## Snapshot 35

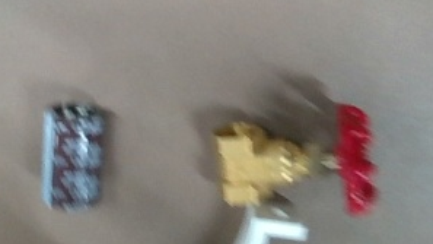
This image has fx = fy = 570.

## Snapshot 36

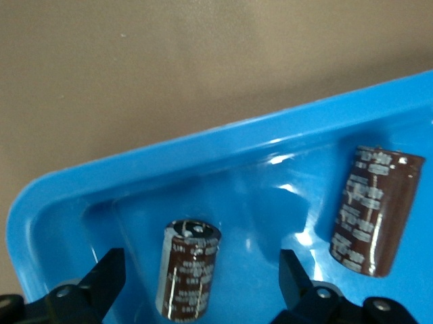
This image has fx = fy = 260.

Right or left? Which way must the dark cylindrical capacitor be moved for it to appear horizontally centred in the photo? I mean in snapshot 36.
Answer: left
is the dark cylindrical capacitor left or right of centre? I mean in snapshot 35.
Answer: left
